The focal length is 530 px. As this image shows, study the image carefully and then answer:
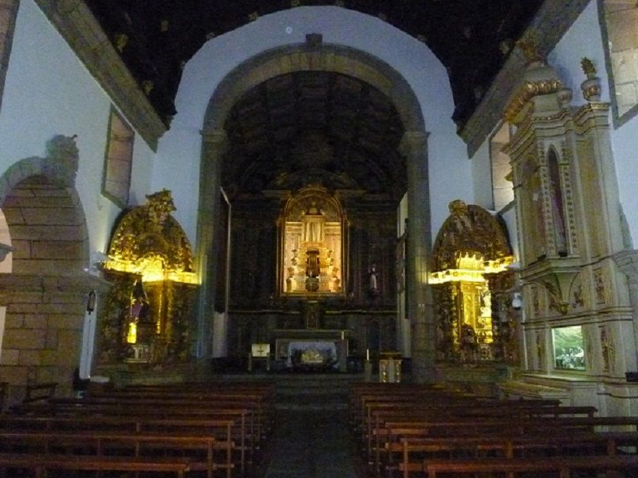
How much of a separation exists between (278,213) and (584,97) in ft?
43.3

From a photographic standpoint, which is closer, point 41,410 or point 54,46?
point 41,410

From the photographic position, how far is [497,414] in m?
5.01

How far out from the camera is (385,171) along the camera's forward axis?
1920 cm

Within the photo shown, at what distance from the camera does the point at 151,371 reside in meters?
9.56

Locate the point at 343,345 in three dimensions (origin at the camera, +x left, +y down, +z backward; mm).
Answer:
(-666, 2929, -14533)

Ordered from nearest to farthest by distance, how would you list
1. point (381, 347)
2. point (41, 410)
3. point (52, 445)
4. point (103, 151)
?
point (52, 445) < point (41, 410) < point (103, 151) < point (381, 347)

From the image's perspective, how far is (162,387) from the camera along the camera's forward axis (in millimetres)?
7589

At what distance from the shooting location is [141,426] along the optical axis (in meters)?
4.46

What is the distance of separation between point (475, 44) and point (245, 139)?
8276 mm

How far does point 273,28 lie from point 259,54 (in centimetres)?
77

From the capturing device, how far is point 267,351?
50.9 feet

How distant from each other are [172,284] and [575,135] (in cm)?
735

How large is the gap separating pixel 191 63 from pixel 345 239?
27.4ft

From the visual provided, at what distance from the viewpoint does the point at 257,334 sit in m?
17.5

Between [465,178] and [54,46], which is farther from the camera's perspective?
[465,178]

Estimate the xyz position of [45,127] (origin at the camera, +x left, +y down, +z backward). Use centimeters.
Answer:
(363, -148, -699)

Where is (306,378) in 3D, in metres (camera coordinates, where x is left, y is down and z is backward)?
(0.28, 3.14, -11.93)

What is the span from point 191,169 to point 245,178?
7.24 metres

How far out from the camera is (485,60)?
10147 mm

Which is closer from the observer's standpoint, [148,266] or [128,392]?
[128,392]

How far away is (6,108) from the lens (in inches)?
239

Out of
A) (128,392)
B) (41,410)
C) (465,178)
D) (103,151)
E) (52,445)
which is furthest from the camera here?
(465,178)
